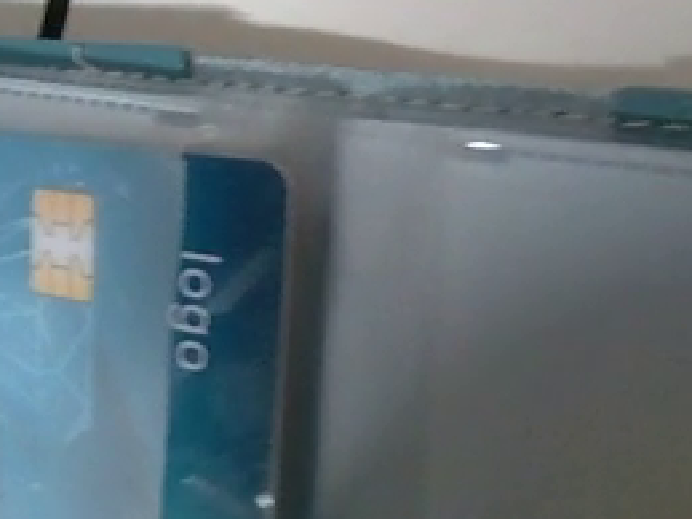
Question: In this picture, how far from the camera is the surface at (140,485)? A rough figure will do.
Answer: 0.10m

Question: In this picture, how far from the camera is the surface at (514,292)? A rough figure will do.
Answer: 0.09m

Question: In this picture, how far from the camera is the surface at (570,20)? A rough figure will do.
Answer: 0.09m

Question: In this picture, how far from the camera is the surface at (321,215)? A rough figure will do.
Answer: 0.10m

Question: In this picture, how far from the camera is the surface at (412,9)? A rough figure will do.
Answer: 0.10m

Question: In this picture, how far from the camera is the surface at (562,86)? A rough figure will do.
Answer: 0.09m

